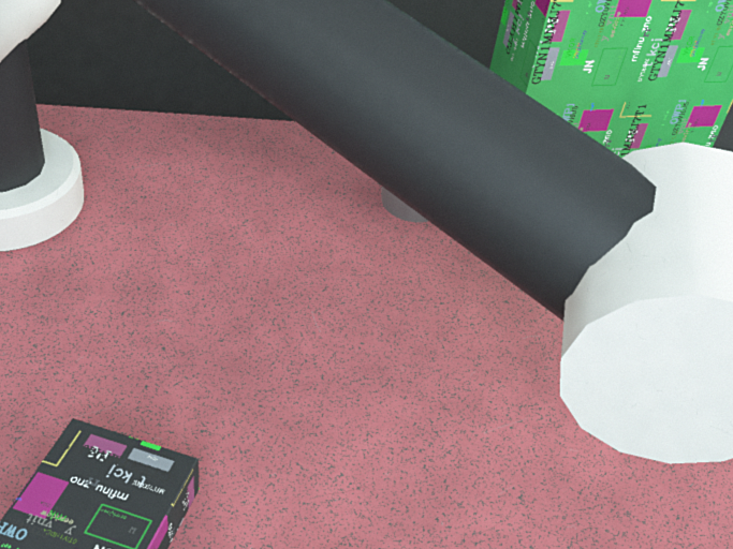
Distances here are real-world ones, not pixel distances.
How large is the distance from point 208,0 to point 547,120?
0.154 meters

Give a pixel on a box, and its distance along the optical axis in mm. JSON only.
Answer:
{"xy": [94, 518], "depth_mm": 431}

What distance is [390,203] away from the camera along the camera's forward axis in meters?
0.677

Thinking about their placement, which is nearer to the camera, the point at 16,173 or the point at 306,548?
the point at 306,548

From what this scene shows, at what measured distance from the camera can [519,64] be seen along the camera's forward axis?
59.0cm

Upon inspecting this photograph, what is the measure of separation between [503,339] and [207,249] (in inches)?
8.46

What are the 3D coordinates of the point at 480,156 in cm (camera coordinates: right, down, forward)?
(4.4, -4.5, 34.4)

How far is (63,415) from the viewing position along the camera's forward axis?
0.510 meters

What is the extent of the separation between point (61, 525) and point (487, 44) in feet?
1.943

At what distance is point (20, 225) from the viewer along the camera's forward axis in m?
0.592

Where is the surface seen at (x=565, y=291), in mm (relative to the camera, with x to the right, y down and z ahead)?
(75, 6, 339)

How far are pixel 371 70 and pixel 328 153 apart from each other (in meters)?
0.376

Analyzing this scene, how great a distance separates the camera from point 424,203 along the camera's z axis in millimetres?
365

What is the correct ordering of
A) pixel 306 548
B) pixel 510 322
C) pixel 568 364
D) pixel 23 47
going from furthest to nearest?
pixel 510 322 > pixel 23 47 > pixel 306 548 > pixel 568 364

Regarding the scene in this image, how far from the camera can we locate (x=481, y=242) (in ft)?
1.167

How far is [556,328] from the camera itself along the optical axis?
610mm

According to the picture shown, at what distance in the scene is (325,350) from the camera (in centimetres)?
57.1
